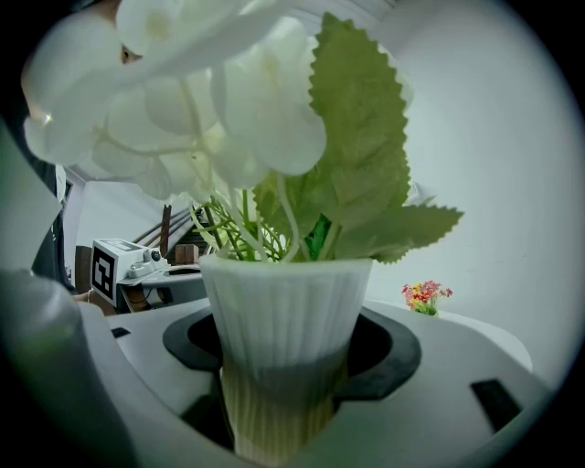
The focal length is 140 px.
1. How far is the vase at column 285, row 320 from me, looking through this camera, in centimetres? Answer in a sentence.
That's 5.9 cm.
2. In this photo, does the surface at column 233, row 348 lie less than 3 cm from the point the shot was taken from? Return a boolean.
false
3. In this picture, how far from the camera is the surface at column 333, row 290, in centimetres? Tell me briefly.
About 6.1 cm from the camera.
